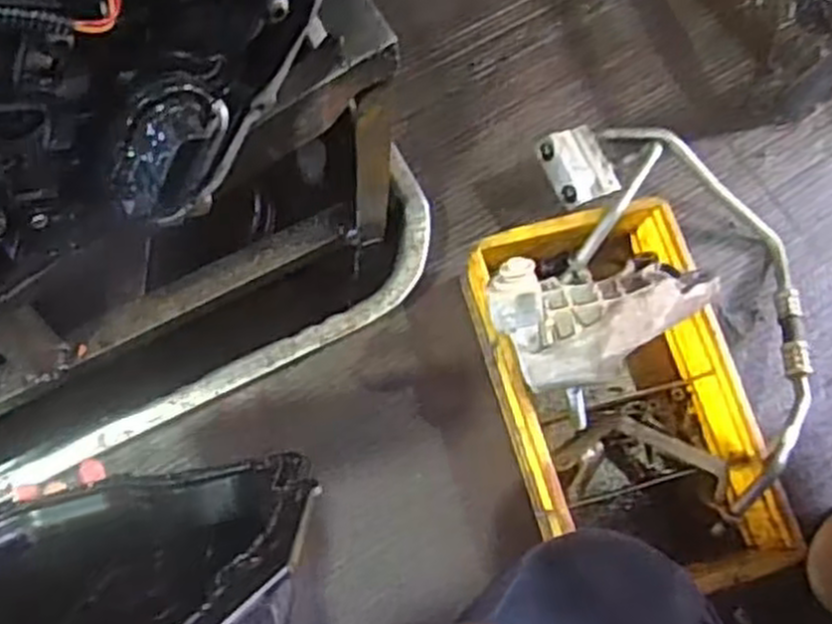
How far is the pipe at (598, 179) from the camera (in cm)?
77.7
